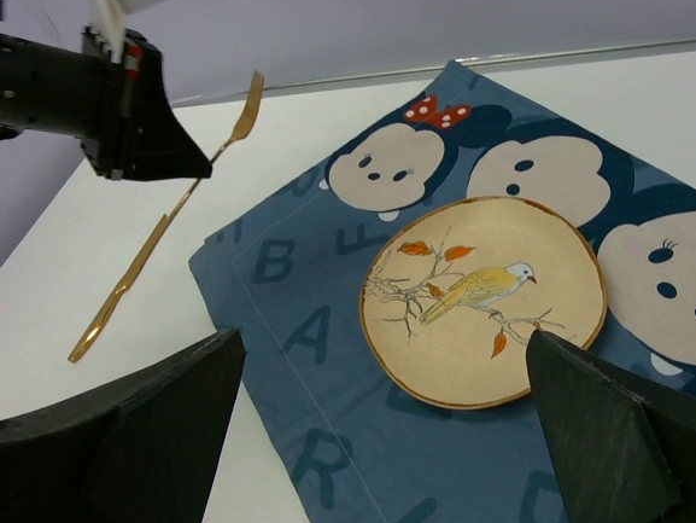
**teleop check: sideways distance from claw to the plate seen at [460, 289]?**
6.7 cm right

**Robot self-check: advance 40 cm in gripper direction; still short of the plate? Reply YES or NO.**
NO

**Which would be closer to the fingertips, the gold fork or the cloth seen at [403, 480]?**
The cloth

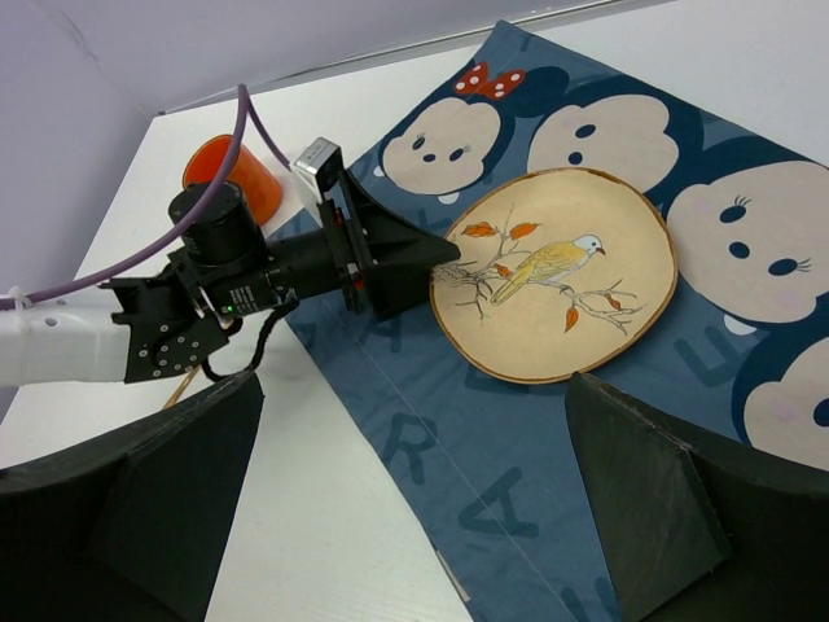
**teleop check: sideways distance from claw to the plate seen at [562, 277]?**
12.6 cm right

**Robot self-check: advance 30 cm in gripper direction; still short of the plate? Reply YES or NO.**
NO

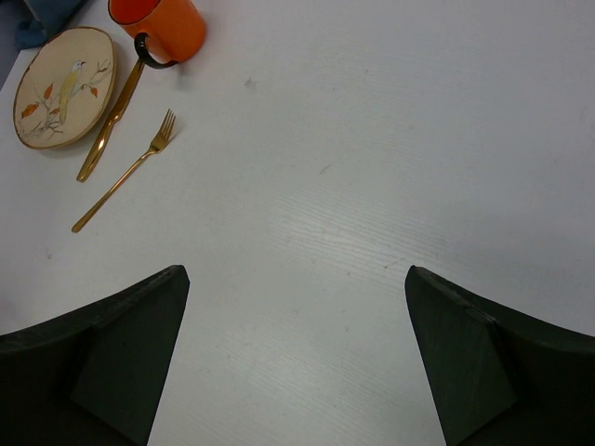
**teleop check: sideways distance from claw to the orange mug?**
15.4 cm left

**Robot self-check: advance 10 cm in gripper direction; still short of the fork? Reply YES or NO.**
YES

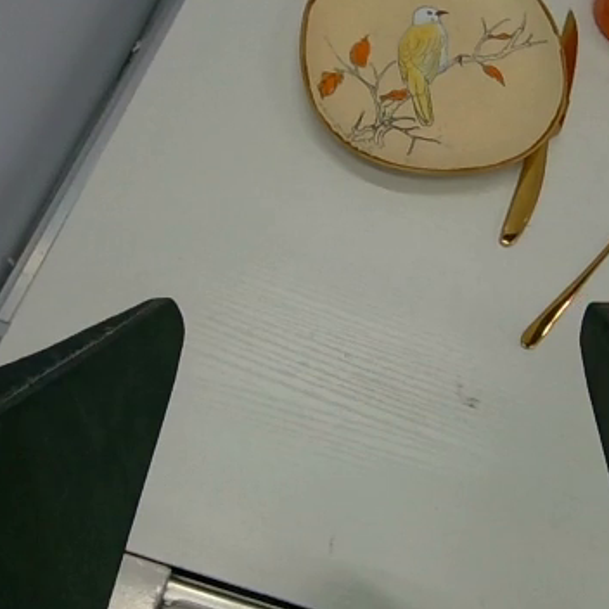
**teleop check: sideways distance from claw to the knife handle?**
9.0 cm right

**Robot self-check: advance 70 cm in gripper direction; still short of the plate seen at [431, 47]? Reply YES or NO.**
NO

